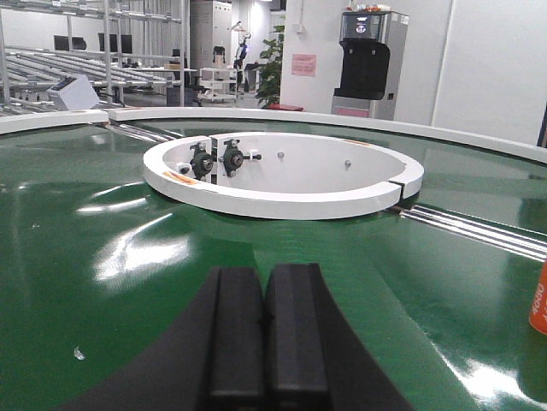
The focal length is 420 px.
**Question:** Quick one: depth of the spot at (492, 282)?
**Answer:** About 52cm

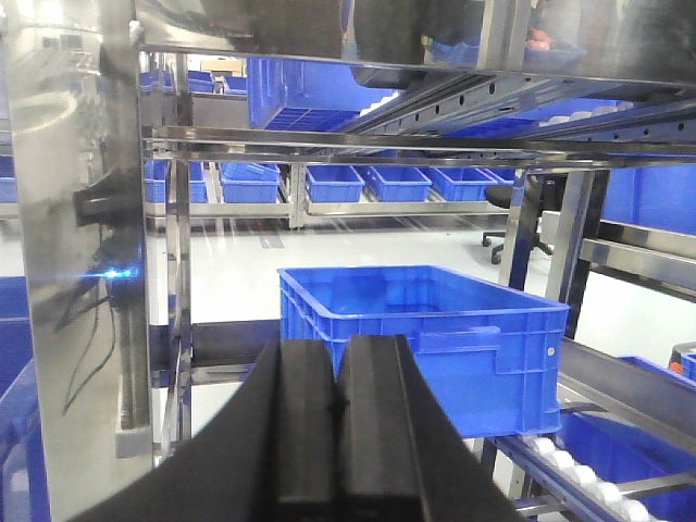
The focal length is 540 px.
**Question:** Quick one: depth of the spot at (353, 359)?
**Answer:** About 10cm

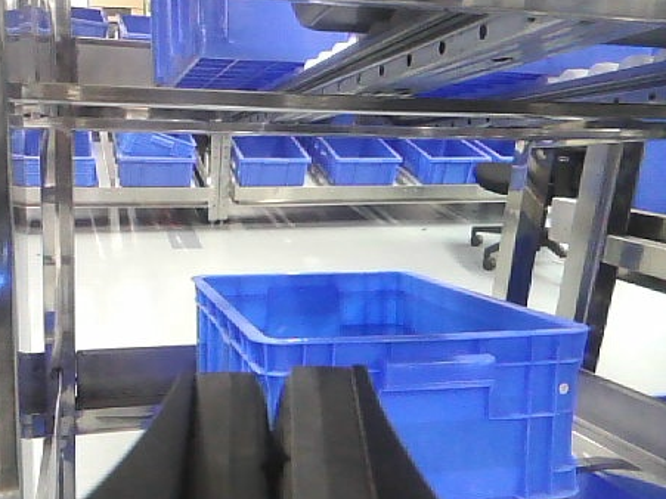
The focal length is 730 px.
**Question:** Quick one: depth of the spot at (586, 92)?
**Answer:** About 69cm

